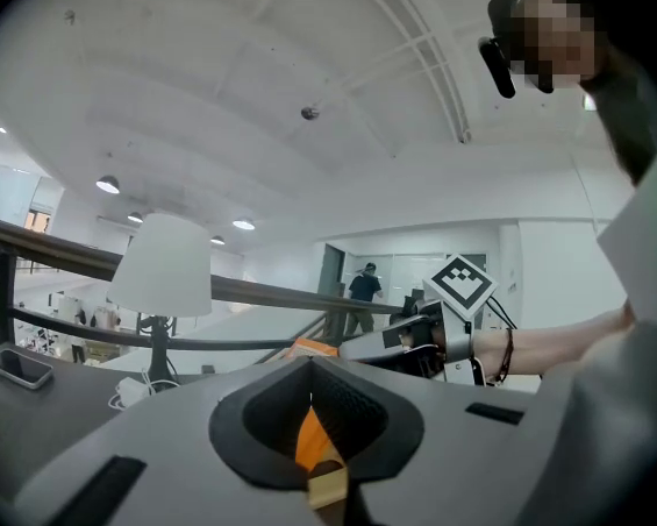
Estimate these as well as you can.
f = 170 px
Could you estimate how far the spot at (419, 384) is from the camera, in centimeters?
The spot at (419, 384) sits about 6.3 centimeters away.
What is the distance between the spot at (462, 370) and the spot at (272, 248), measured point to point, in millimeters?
I get 5184 millimeters.
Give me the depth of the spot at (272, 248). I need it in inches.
Approximately 195.9 inches.
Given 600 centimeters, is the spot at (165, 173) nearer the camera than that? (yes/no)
Yes.
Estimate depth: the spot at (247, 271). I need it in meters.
Close to 5.385 meters.
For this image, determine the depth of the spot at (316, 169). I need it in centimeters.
That's 334.5 centimeters.
